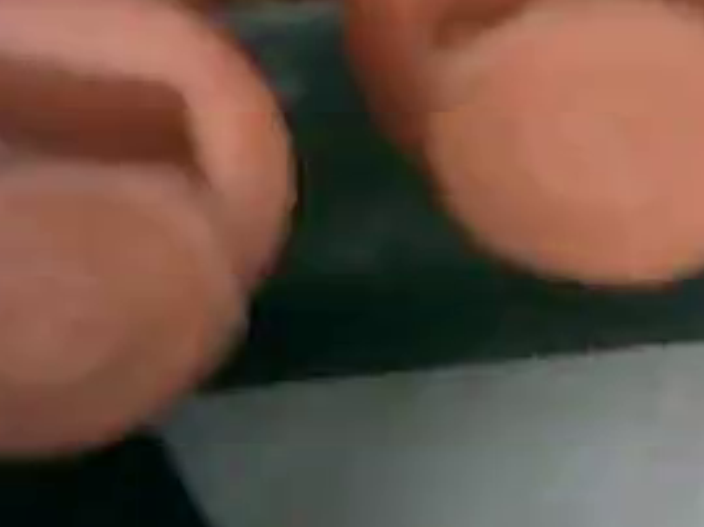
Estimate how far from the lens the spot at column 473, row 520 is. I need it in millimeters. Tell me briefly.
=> Approximately 163 mm.
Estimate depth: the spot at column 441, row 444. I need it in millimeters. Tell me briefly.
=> About 156 mm from the camera.
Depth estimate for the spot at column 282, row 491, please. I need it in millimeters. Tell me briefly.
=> The depth is 165 mm.
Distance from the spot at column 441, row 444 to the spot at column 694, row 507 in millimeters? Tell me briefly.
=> About 35 mm, straight-line.
